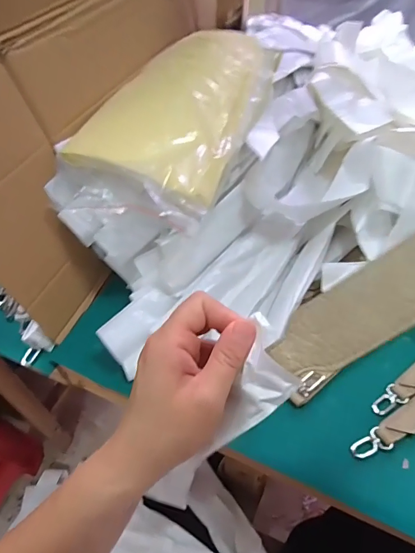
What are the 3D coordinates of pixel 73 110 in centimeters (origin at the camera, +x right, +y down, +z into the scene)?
(-17.3, -21.4, 50.7)

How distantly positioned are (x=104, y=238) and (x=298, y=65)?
47.9 cm

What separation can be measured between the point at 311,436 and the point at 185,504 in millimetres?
221

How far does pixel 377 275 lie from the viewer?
0.208m

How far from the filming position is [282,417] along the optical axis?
1.493 feet

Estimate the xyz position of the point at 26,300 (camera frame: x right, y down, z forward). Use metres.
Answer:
(-0.223, 0.030, 0.482)

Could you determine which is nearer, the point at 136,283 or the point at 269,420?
the point at 269,420

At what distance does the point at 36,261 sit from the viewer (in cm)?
48.8

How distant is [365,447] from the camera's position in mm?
431

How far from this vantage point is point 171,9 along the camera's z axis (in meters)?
0.638

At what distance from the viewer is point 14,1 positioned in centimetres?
48.5

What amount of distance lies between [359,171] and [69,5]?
433 mm

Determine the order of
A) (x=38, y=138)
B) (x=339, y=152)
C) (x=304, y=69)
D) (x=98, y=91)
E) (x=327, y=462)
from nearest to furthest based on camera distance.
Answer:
1. (x=327, y=462)
2. (x=38, y=138)
3. (x=98, y=91)
4. (x=339, y=152)
5. (x=304, y=69)

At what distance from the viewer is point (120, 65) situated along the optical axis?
55.4 cm

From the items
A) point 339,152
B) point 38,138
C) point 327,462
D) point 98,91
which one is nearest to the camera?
point 327,462

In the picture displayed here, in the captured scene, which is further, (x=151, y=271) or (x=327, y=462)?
(x=151, y=271)

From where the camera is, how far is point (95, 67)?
0.513m

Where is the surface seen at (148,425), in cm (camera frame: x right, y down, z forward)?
(-3.4, 8.6, 22.6)

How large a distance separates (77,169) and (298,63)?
45.6cm

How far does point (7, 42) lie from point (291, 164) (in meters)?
0.426

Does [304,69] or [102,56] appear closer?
[102,56]

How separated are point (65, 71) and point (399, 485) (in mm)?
604

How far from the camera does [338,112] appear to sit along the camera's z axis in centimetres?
62.8
